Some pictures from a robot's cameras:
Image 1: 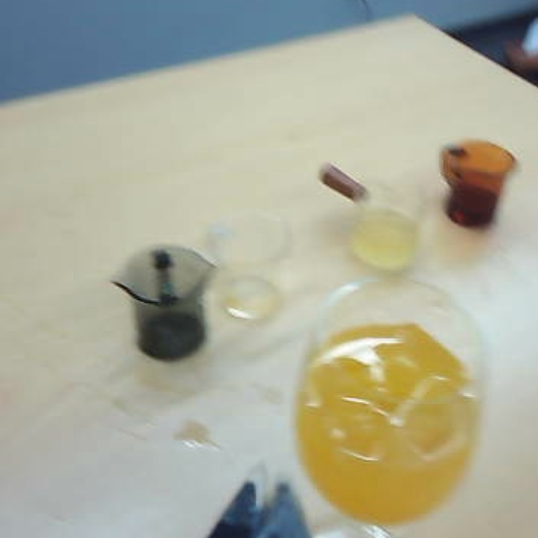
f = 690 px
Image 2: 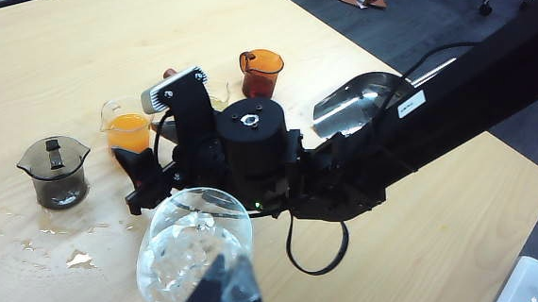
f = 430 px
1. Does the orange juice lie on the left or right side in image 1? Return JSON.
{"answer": "right"}
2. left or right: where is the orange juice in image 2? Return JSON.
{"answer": "left"}
